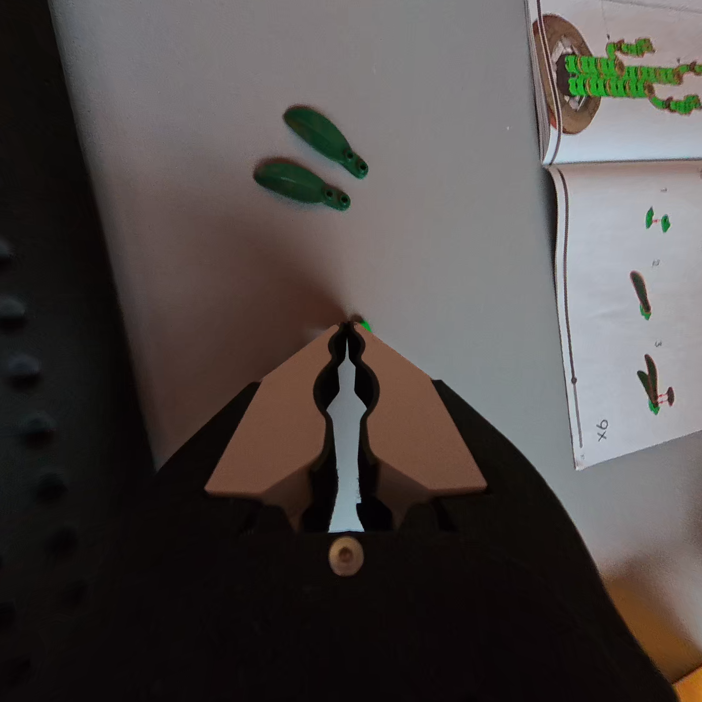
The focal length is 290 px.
The surface at (598,258) — depth? Tell me briefly. Answer: Estimated at 7.4in.
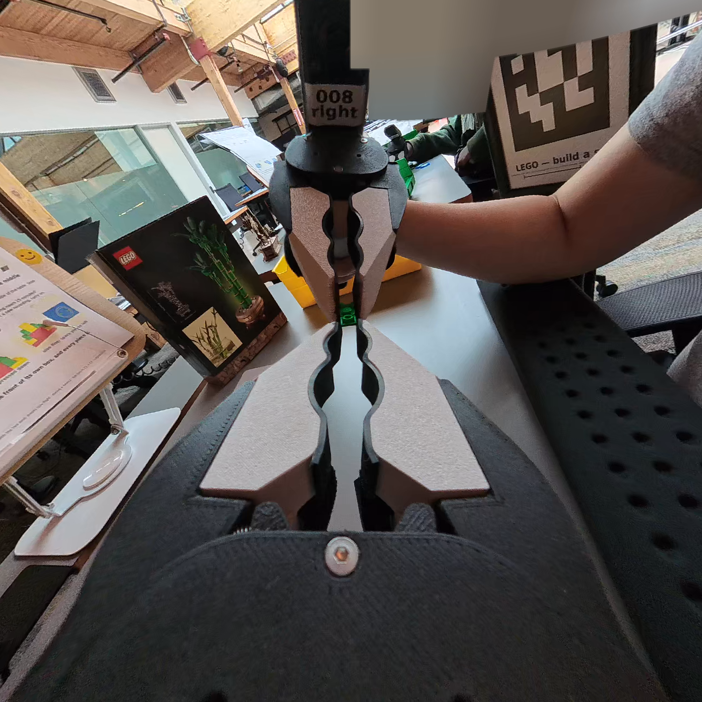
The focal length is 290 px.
The surface at (380,328) — depth? Tell me briefly. Answer: Estimated at 18.6in.
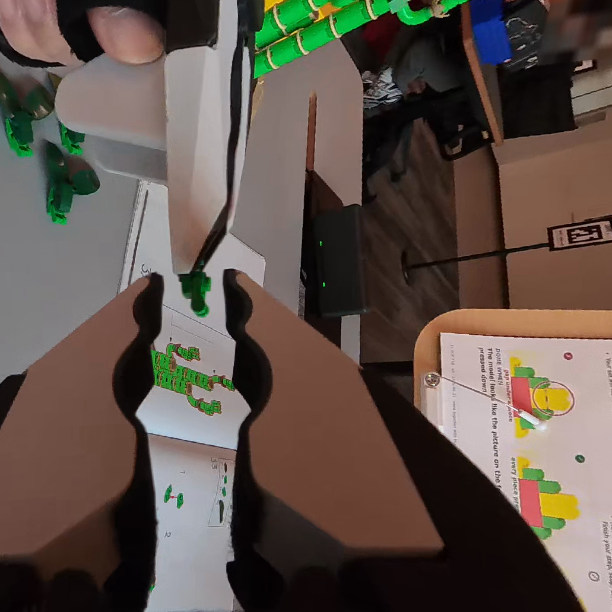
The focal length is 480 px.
The surface at (495,502) — depth? Tell me briefly. Answer: Estimated at 3.0in.
